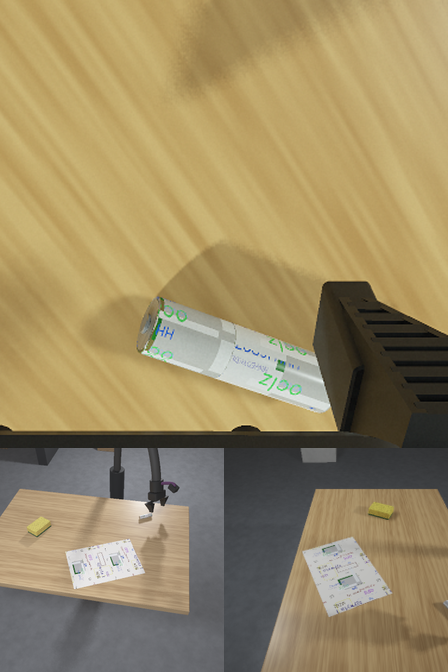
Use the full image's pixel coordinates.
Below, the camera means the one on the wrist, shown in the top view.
From where the picture was taken, the battery at [232, 354] is about 18.6 cm away.
From the lens, the point at [194, 241] is about 19.2 cm away.
The segment joining the battery at [232, 354] and the point at [194, 241] has a length of 3.7 cm.
